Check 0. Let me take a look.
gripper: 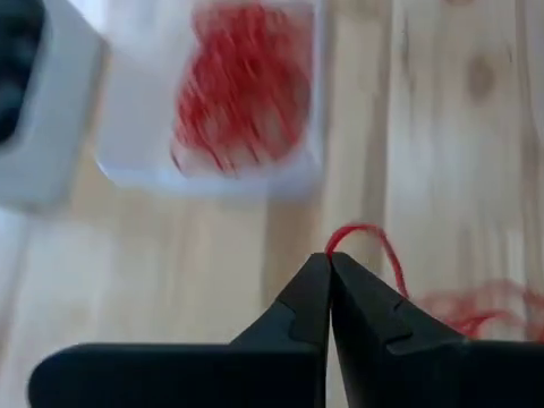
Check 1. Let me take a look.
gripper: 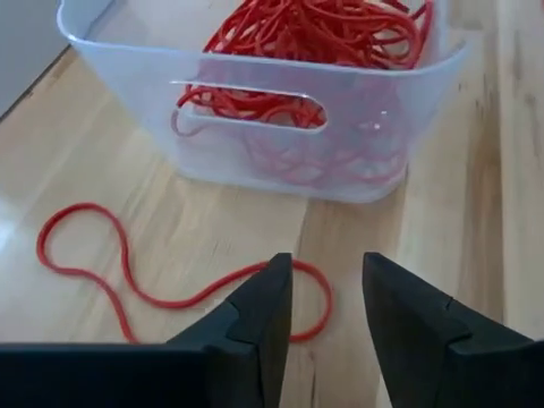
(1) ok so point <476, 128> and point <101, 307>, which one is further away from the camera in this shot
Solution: Point <476, 128>.
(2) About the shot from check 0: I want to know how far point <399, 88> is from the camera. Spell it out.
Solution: Twenty-seven centimetres.
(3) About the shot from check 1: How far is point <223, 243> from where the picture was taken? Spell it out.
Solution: Seventeen centimetres.
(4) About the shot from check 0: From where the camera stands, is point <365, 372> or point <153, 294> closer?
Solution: Point <365, 372>.
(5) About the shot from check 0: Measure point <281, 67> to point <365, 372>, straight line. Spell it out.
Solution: Twenty-five centimetres.
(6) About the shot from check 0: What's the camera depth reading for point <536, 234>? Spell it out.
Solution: Twenty-two centimetres.
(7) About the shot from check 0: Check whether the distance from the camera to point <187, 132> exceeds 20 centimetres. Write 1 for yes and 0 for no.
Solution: 1
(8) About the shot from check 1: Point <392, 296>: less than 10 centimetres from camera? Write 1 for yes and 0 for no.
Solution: 1
